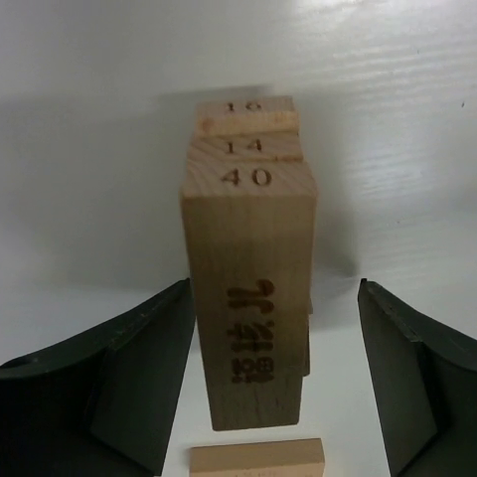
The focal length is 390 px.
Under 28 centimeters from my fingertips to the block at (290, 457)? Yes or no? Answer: Yes.
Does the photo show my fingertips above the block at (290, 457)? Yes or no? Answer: Yes.
